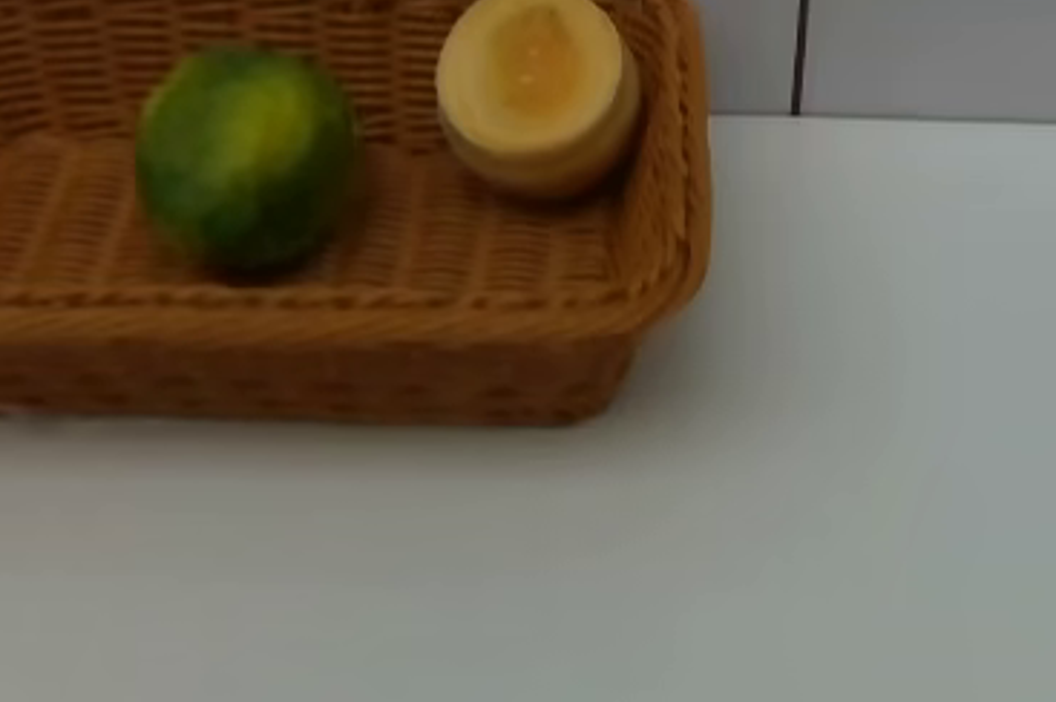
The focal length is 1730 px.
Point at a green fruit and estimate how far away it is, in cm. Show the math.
Position in the image: (248, 148)
Edges: (247, 47), (247, 271)
Span in pixels = 271 - 47 = 224 px
Real span ≈ 7.1 cm
Distance from the camera = focal length · real span / span in pixels = 1730 · 7.1 / 224 = 54.8 cm
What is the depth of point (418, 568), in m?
0.496
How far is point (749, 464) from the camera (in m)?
0.527
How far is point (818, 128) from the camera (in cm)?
64.8
